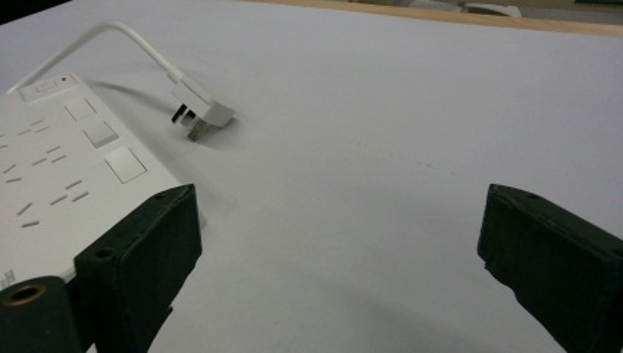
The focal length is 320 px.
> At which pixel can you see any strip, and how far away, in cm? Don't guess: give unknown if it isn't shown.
65,163, 18 centimetres
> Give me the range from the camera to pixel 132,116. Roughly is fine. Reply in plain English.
I'd estimate 26 centimetres.
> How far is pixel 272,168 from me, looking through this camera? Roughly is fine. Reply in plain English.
Roughly 20 centimetres.
